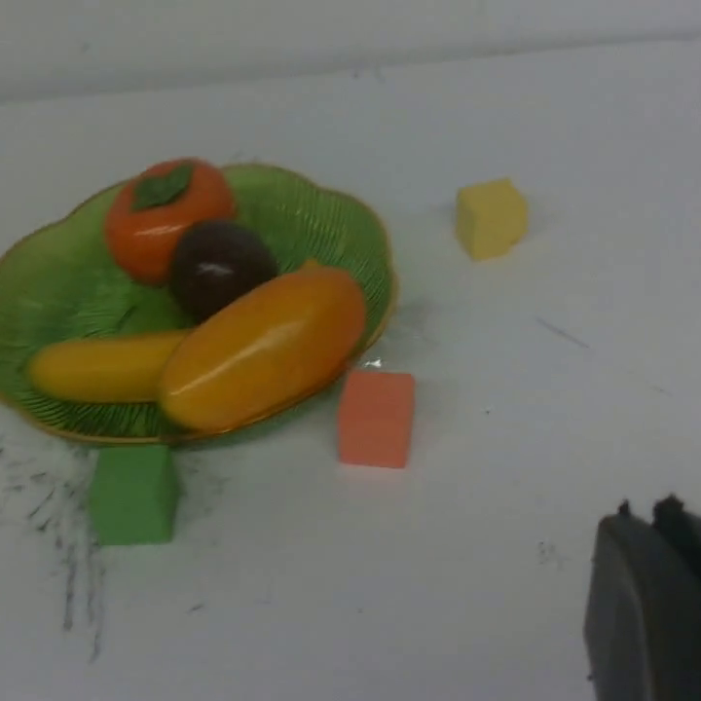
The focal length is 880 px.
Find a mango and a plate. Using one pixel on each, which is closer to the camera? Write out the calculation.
Mango: at (271, 349), depth ≈ 42.3 cm
Plate: at (63, 295), depth ≈ 55.6 cm
Depths: 42.3 < 55.6
Answer: mango
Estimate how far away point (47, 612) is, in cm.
40.8
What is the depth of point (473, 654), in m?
0.368
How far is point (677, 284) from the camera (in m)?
0.527
